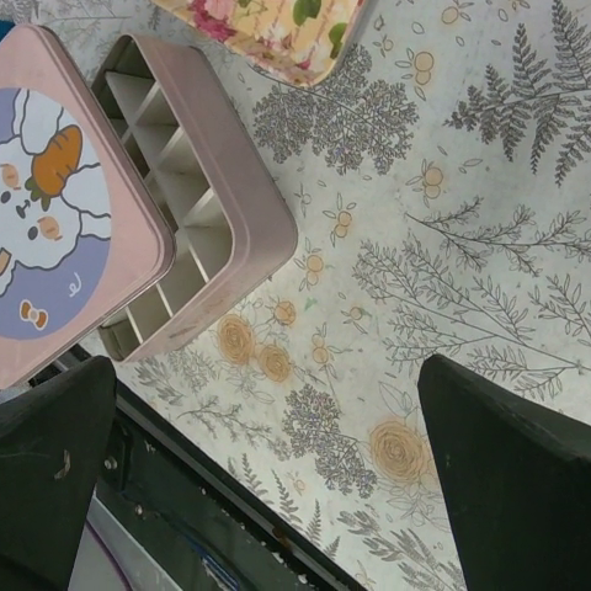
Given that the flowered tray at column 288, row 33 won't move, must the lid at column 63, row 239 go left or right to reach it?

right

Determine whether a 20 centimeters forward translation of the gripper moves the fingertips beyond the point level with the lid. (Y/N)

Y

Relative to the photo, should the lid be pushed down or up so it arrives at the flowered tray at column 288, row 33?

up

